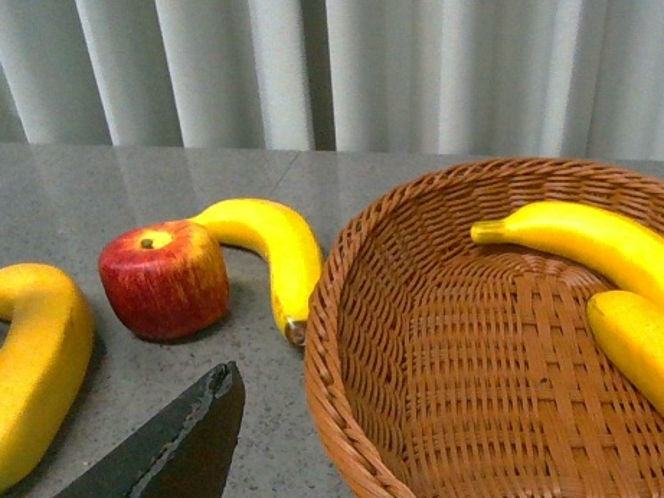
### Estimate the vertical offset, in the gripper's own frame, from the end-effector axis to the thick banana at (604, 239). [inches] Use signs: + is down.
4.5

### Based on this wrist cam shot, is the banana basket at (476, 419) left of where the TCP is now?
no

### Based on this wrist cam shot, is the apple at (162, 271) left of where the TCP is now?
yes

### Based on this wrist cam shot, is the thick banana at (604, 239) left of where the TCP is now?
no

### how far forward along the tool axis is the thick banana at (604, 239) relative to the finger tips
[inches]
9.9

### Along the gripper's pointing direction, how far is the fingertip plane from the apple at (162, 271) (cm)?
19.9

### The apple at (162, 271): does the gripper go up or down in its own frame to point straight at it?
down

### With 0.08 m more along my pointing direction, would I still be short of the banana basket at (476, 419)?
yes

